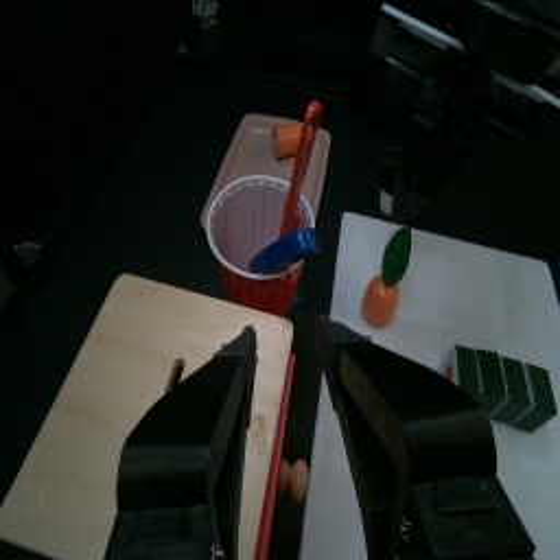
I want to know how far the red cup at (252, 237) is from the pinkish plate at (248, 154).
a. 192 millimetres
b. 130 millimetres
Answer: a
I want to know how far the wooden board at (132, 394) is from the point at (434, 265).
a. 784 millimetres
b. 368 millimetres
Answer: b
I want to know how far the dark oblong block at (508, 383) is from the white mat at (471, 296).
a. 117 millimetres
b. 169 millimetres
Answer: a
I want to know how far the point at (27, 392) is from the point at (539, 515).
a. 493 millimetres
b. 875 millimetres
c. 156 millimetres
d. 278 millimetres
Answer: a
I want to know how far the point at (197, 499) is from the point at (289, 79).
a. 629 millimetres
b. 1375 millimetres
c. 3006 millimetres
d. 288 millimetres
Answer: a
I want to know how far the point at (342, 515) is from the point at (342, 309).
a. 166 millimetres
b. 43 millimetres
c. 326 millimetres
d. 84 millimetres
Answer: a
